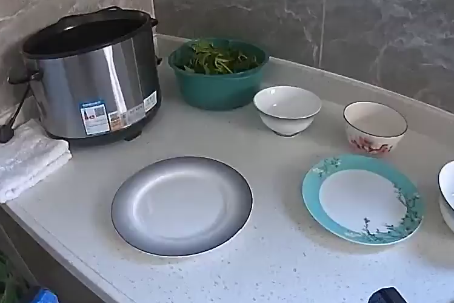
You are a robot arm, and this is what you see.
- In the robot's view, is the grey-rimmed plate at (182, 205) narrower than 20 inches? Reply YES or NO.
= YES
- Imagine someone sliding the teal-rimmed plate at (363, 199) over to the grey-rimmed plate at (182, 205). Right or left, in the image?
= left
